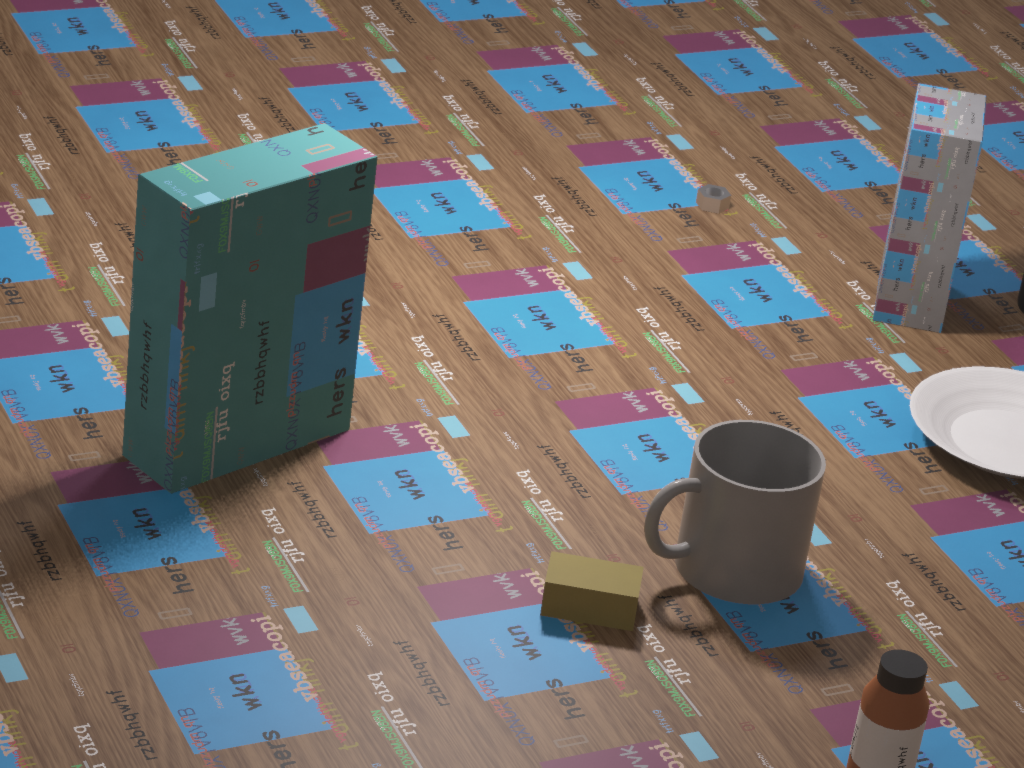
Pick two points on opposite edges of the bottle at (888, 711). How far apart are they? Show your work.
Actual span ~ 4.2 cm
Opposite edges: (860, 705), (926, 719)
Apparent span = sqrt((926 - 860)**2 + (719 - 705)**2) = 67 px
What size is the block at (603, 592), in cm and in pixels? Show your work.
Actual span ~ 6.3 cm
Opposite edges: (545, 583), (637, 598)
Apparent span = sqrt((637 - 545)**2 + (598 - 583)**2) = 93 px
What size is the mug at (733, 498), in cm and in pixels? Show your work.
Actual span ~ 12.9 cm
Opposite edges: (714, 596), (750, 420)
Apparent span = sqrt((750 - 714)**2 + (596 - 420)**2) = 180 px
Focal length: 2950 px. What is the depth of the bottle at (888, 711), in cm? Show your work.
Distance = focal length * actual span / apparent span = 2950 * 4.2 / 67 = 184.9 cm
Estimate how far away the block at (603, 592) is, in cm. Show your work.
Distance = focal length * actual span / apparent span = 2950 * 6.3 / 93 = 199.8 cm
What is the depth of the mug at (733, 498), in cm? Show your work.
Distance = focal length * actual span / apparent span = 2950 * 12.9 / 180 = 211.4 cm
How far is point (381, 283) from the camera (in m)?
2.38
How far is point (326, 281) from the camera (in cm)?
208.7
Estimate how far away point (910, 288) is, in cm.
239.7
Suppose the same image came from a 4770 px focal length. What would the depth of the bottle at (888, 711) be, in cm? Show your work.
Distance = focal length * actual span / apparent span = 4770 * 4.2 / 67 = 299.0 cm
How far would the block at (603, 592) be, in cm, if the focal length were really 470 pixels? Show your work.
Distance = focal length * actual span / apparent span = 470 * 6.3 / 93 = 31.8 cm
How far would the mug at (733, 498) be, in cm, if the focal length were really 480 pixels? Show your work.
Distance = focal length * actual span / apparent span = 480 * 12.9 / 180 = 34.4 cm
